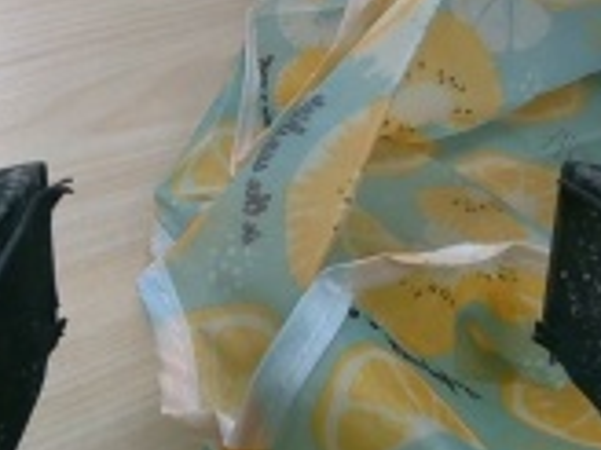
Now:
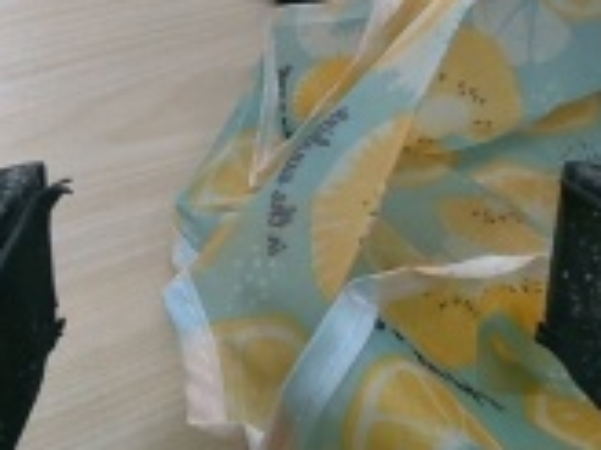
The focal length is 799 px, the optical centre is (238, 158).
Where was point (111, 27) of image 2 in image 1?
[94, 17]
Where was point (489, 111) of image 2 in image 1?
[469, 100]
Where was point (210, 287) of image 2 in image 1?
[185, 275]
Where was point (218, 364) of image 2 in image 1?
[192, 352]
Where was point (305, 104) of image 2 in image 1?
[286, 93]
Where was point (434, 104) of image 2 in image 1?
[412, 92]
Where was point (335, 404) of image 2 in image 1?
[306, 391]
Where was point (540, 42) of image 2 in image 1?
[520, 30]
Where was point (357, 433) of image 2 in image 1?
[328, 421]
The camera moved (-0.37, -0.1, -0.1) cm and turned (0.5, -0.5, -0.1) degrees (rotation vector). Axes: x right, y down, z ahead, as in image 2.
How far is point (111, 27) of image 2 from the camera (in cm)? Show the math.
In image 1: (94, 17)
Lens distortion: small
Corrected for the turn = (94, 17) rotated by (-0.5, 0.5, 0.1) degrees = (102, 24)
Parallax in x = 102 − 111 = -9 px, too small to triangulate
Depth by eye ≈ 32.3 cm
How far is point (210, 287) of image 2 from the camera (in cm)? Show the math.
In image 1: (185, 275)
Lens distortion: small
Corrected for the turn = (185, 275) rotated by (-0.5, 0.5, 0.1) degrees = (192, 282)
Parallax in x = 192 − 210 = -18 px
Pixels from centre = 192 − 238 = -46 px
Depth = (focal length × move right − pixels from centre × move ahead) ÷ parallax = (799 × (-0.37) − (-46) × (-0.1)) ÷ (-18) = (-295.63 − 4.6) ÷ (-18) = -300.23 ÷ (-18) = 16.7 cm
